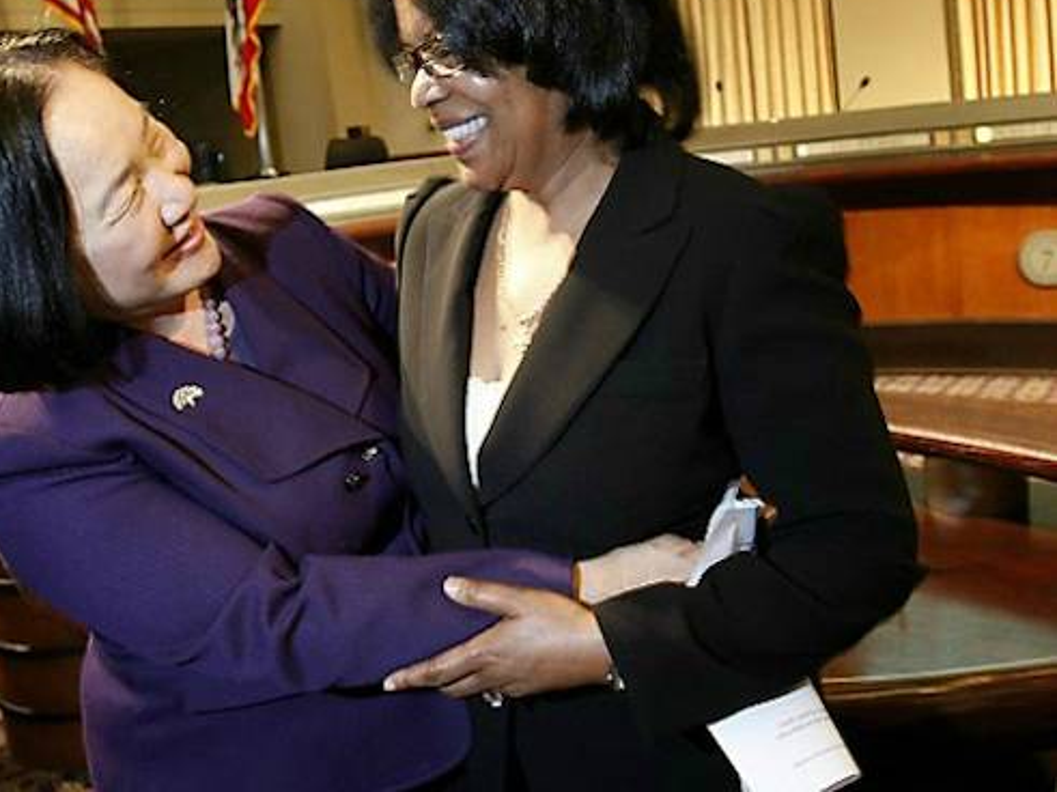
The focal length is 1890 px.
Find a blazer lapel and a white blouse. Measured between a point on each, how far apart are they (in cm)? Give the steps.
Blazer lapel: pixel (590, 315), depth ≈ 138.7 cm
White blouse: pixel (478, 418), depth ≈ 146.3 cm
Difference across the image ≈ 11.2 cm
Depth difference = 146.3 - 138.7 = 7.6 cm
Straight-line distance = sqrt(difference across the image^2 + depth difference^2) = sqrt(11.2^2 + 7.6^2) = 13.5 cm
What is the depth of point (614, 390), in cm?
137.5
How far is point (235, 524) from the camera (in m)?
1.467
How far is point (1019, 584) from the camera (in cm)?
193.2
